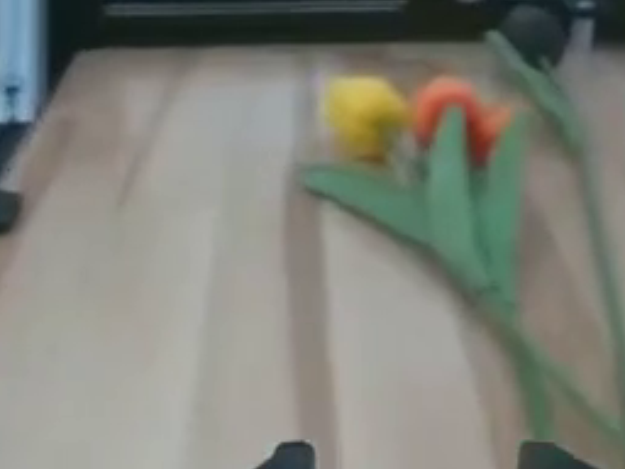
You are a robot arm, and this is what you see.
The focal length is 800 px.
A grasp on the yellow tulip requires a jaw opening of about 36 mm.
